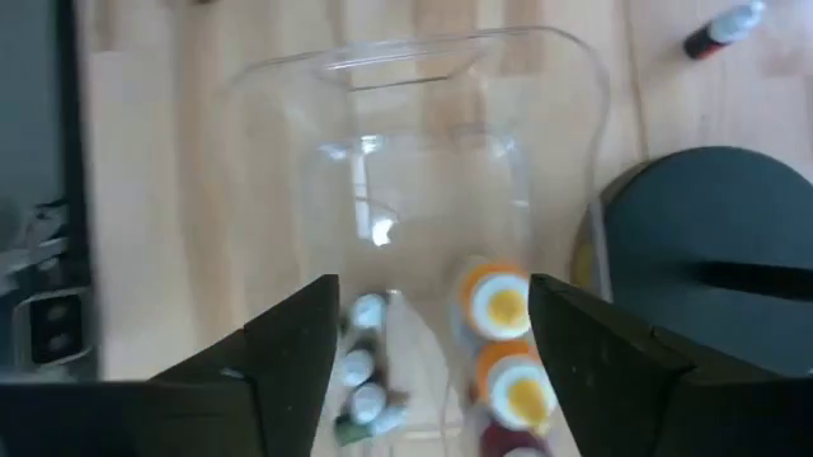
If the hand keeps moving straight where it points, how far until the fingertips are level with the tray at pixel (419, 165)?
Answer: 17.5 cm forward.
